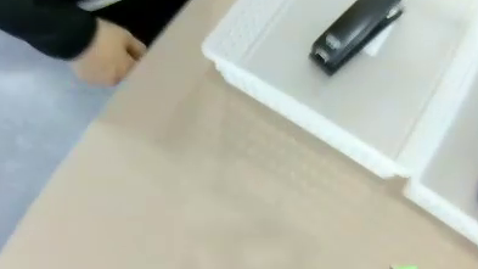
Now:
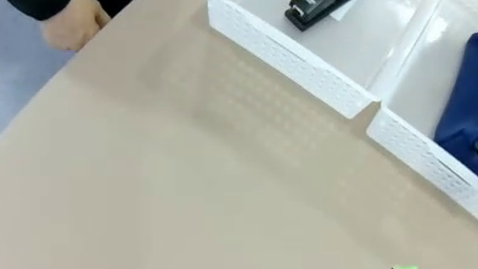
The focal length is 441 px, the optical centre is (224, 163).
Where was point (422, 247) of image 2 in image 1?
out of view
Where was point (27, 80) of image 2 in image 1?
[84, 90]
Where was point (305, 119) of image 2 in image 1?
[335, 183]
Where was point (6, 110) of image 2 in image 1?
[67, 122]
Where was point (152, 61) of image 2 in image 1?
[168, 127]
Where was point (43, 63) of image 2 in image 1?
hidden
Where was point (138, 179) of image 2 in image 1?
[160, 258]
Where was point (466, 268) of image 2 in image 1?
out of view
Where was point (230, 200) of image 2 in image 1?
out of view
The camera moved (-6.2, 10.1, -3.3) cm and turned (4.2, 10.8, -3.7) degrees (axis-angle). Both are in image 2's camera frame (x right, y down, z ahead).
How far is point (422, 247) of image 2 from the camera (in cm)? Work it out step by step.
In image 1: out of view, so can't triangulate
Depth by eye ~ 43.1 cm
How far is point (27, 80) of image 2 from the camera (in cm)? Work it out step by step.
In image 1: (84, 90)
Lens distortion: too large to triangulate
Depth by eye ~ 144.9 cm
